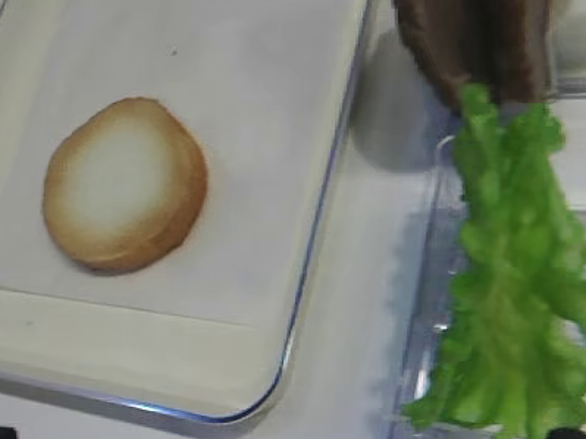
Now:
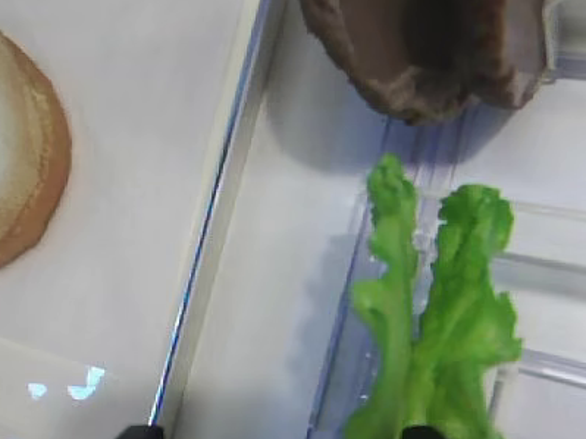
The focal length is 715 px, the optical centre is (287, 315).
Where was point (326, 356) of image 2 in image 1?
[409, 291]
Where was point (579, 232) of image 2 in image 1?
[583, 188]
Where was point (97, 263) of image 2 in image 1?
[228, 251]
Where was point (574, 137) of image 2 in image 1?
[573, 130]
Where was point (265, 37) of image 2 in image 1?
[351, 90]
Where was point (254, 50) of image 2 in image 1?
[344, 98]
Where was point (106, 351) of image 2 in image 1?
[237, 311]
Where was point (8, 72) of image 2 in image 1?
[164, 125]
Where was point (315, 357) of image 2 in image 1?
[400, 294]
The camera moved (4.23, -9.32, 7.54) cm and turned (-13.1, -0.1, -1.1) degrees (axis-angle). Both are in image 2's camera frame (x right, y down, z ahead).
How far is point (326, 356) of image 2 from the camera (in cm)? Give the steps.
In image 1: (409, 291)
Lens distortion: small
With the camera's turn undone = (409, 291) rotated by (13.1, 0.1, 1.1) degrees = (417, 126)
Shift in y = 126 − 356 = -230 px
Pixels from centre = 126 − 315 = -189 px
Depth = (focal length × move down − pixels from centre × move ahead) / shift = (715 × (-9.32) − (-189) × 7.54) / (-230) = (-6663.8 − (-1425.06)) / (-230) = -5238.74 / (-230) = 22.8 cm
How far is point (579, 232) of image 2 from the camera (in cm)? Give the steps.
In image 1: (583, 188)
Lens distortion: small
With the camera's turn undone = (583, 188) rotated by (13.1, 0.1, 1.1) degrees = (609, 15)
Shift in y = 15 − 232 = -217 px
Pixels from centre = 15 − 315 = -300 px
Depth = (focal length × move down − pixels from centre × move ahead) / shift = (715 × (-9.32) − (-300) × 7.54) / (-217) = (-6663.8 − (-2262)) / (-217) = -4401.8 / (-217) = 20.3 cm
